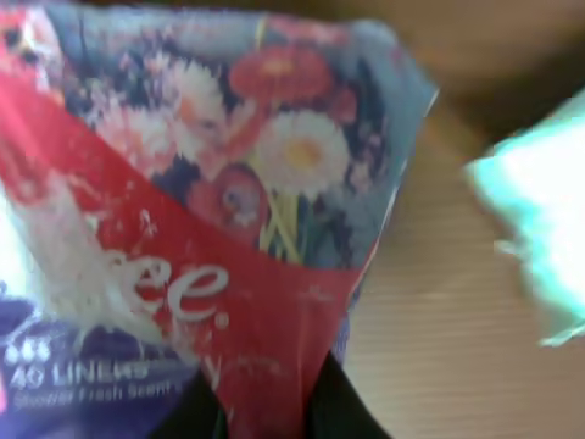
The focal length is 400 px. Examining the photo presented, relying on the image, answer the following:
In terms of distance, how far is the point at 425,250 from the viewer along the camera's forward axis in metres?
0.16

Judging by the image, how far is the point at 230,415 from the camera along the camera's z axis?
0.218 ft

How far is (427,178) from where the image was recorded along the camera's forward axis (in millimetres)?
154

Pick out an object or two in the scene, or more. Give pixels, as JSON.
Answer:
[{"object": "floral liner pack", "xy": [151, 232]}]

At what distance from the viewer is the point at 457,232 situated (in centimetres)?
15.7

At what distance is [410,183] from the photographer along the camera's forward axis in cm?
15.3

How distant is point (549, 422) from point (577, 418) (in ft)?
0.04

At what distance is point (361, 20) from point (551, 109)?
81mm

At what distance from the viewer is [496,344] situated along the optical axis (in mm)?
163

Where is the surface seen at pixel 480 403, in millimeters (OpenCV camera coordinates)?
(76, 74, 164)

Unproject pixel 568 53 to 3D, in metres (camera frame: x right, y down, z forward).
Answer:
(0.105, -0.063, 0.158)

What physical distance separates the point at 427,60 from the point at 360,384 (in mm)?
126

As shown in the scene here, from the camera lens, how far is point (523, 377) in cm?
16.6

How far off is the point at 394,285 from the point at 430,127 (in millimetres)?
62

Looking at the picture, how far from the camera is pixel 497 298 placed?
0.530 feet
